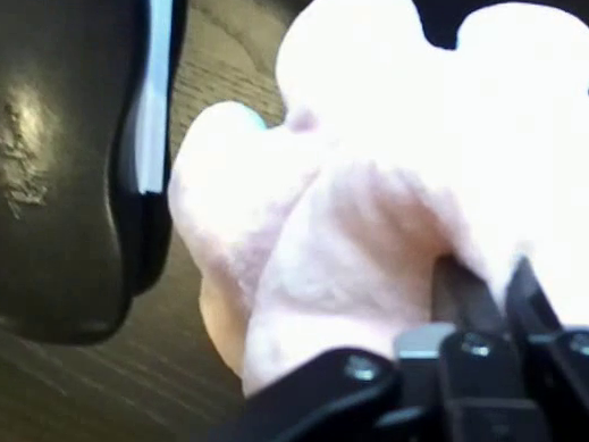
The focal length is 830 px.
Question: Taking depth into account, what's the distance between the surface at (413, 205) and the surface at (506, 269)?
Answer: 0.9 inches

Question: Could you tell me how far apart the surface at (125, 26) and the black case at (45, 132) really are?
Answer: 1.9 inches

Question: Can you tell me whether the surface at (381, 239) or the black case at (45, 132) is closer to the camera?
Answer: the surface at (381, 239)

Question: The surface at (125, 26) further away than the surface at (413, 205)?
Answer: yes

